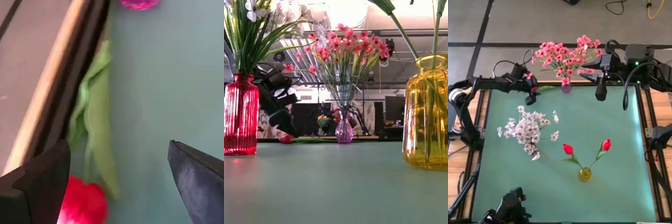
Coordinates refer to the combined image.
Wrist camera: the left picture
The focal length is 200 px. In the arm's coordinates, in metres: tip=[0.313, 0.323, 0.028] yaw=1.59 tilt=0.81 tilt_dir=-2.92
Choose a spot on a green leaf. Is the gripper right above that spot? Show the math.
Green leaf: pixel (96, 118)
Spot straight below the gripper: (126, 159)
Error right in the image ~ -0.016 m
Error up in the image ~ 0.022 m
Image right, in the arm's axes = (cos(yaw), sin(yaw)) = (cos(1.59), sin(1.59)) = (-0.019, 1.000)
Image up, in the arm's axes = (-sin(yaw), cos(yaw)) = (-1.000, -0.019)
Move = error right * image right + error up * image up = -0.016 * (-0.019, 1.000) + 0.022 * (-1.000, -0.019) = (-0.022, -0.016) m
Goal = tip + move = (0.313, 0.323) + (-0.022, -0.016) = (0.291, 0.307) m
Length of the move = sqrt((-0.022)**2 + (-0.016)**2) = 0.027 m
Lined up (within 0.02 m)? 0.027 >= 0.02, so no
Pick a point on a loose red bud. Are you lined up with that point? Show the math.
Loose red bud: pixel (83, 203)
Spot straight below the gripper: (126, 159)
Error right in the image ~ -0.021 m
Error up in the image ~ -0.028 m
Image right, in the arm's axes = (cos(yaw), sin(yaw)) = (cos(1.59), sin(1.59)) = (-0.019, 1.000)
Image up, in the arm's axes = (-sin(yaw), cos(yaw)) = (-1.000, -0.019)
Move = error right * image right + error up * image up = -0.021 * (-0.019, 1.000) + (-0.028) * (-1.000, -0.019) = (0.028, -0.020) m
Goal = tip + move = (0.313, 0.323) + (0.028, -0.020) = (0.341, 0.303) m
Length of the move = sqrt(0.028**2 + (-0.020)**2) = 0.034 m
Lined up (within 0.02 m)? 0.034 >= 0.02, so no
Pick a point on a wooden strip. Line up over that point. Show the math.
Wooden strip: pixel (47, 76)
Spot straight below the gripper: (126, 159)
Error right in the image ~ -0.055 m
Error up in the image ~ 0.063 m
Image right, in the arm's axes = (cos(yaw), sin(yaw)) = (cos(1.59), sin(1.59)) = (-0.019, 1.000)
Image up, in the arm's axes = (-sin(yaw), cos(yaw)) = (-1.000, -0.019)
Move = error right * image right + error up * image up = -0.055 * (-0.019, 1.000) + 0.063 * (-1.000, -0.019) = (-0.062, -0.056) m
Goal = tip + move = (0.313, 0.323) + (-0.062, -0.056) = (0.251, 0.267) m
Length of the move = sqrt((-0.062)**2 + (-0.056)**2) = 0.084 m
Lined up already (within 0.02 m)? 0.084 >= 0.02, so no
